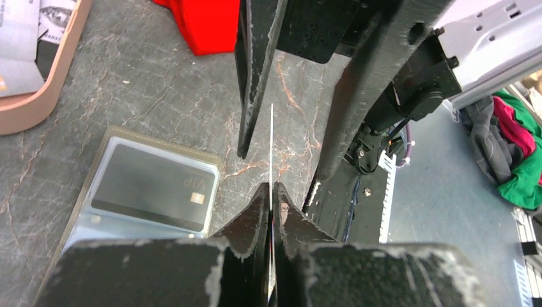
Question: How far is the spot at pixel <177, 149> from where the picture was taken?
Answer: 264 mm.

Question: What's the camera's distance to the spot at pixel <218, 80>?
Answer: 324 mm.

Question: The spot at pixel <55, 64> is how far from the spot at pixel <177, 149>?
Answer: 110 mm.

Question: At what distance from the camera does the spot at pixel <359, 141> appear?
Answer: 397 mm.

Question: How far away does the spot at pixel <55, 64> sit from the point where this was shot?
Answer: 194 mm.

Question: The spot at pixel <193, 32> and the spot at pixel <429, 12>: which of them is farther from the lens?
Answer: The spot at pixel <193, 32>.

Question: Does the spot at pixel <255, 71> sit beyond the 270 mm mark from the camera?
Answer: No.

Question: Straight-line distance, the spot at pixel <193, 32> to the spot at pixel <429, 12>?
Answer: 264 mm.

